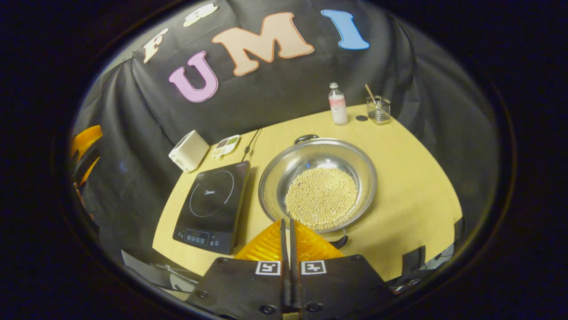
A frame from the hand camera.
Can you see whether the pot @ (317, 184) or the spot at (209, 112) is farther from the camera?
the spot at (209, 112)
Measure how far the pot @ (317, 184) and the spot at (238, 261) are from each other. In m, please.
~0.33 metres
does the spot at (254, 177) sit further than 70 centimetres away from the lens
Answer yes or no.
no
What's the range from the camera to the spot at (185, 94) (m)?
~0.57 metres
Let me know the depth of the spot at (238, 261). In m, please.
~0.06 metres
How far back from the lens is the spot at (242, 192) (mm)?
~375 millimetres
